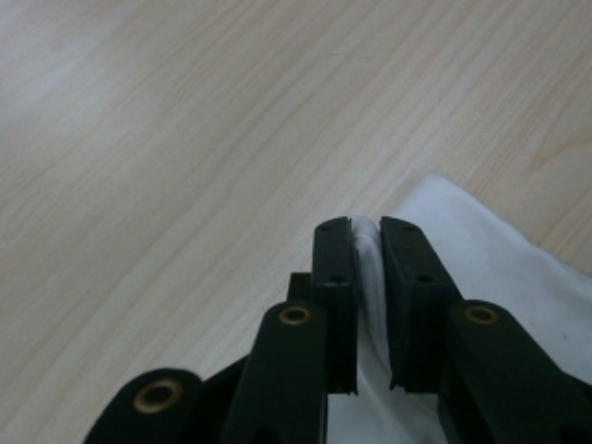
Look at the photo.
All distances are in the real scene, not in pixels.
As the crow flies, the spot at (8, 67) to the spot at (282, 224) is 188 millimeters.
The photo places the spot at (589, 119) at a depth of 163 millimeters.
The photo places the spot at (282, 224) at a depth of 177 millimeters.
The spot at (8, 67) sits 239 millimeters from the camera.
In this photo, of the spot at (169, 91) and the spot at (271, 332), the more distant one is the spot at (169, 91).
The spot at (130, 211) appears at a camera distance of 195 millimeters.
